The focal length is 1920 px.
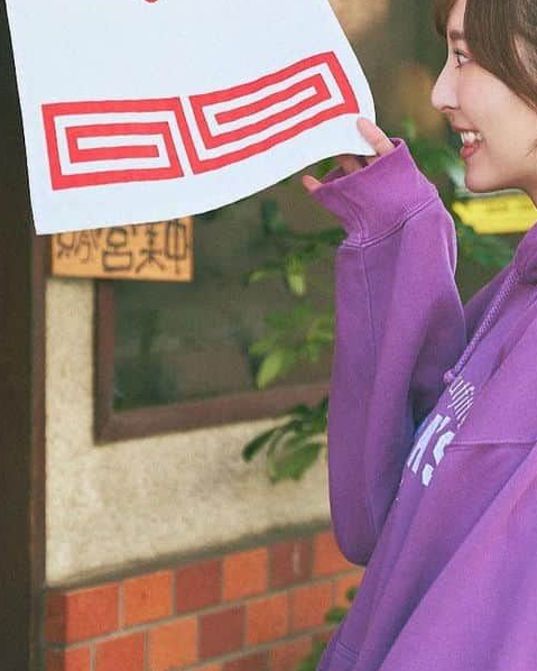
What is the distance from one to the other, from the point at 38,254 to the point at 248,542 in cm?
90

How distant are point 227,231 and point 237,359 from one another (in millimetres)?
272

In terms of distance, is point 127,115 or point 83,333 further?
point 83,333

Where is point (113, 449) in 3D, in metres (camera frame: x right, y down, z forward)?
(-0.29, 0.22, 3.66)

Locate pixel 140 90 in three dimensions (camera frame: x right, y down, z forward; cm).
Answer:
(-19, -36, 280)

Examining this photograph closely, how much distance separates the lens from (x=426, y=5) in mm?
4762

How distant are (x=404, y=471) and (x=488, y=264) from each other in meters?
1.44

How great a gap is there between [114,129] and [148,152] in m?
0.06

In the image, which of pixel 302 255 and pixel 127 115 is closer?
pixel 127 115

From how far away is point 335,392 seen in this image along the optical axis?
2.72 metres

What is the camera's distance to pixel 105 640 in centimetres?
356

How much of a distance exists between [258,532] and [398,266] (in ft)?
5.01

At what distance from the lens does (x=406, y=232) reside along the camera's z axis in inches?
105

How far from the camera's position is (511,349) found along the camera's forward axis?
91.0 inches

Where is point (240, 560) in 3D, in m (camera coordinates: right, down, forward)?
(-0.06, 0.46, 3.93)

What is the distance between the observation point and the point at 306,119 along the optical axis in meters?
2.99

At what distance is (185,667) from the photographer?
377 cm

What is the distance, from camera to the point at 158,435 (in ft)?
12.4

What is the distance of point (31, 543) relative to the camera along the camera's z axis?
345cm

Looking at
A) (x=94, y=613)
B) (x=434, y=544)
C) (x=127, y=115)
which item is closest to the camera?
(x=434, y=544)

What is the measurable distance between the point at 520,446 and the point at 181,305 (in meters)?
1.75

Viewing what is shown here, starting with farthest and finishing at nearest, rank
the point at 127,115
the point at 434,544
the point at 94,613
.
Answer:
the point at 94,613 → the point at 127,115 → the point at 434,544
